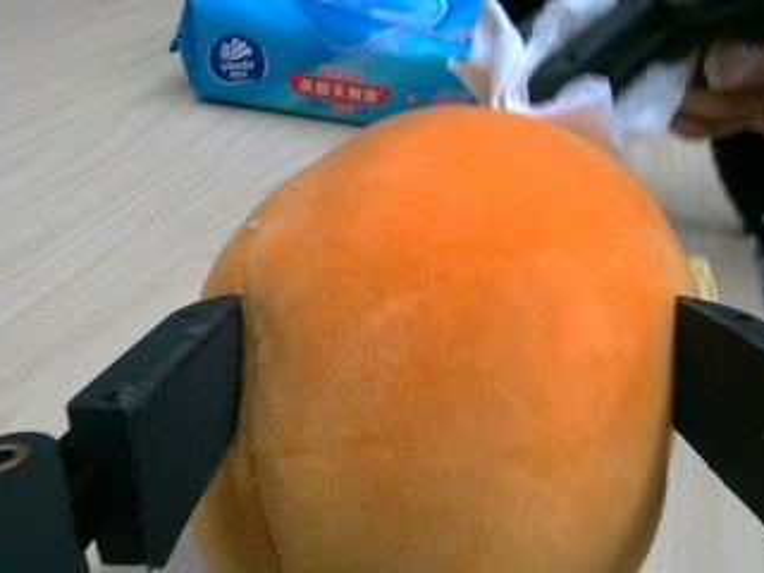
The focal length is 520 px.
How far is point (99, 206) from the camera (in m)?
0.243
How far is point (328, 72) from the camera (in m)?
0.305
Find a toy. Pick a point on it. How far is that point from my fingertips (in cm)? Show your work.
Where the fingertips would meet: at (452, 321), depth ~ 11.4 cm
Toy: at (440, 347), depth ~ 7.9 cm
Forward = object depth - fingertip depth = 7.9 - 11.4 = -3.5 cm
Right of the fingertips ~ -0.5 cm
Down from the fingertips ~ 0.2 cm
Distance = sqrt(forward**2 + right**2 + down**2) = sqrt((-3.5)**2 + (-0.5)**2 + 0.2**2) = 3.5 cm
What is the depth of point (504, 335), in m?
0.080
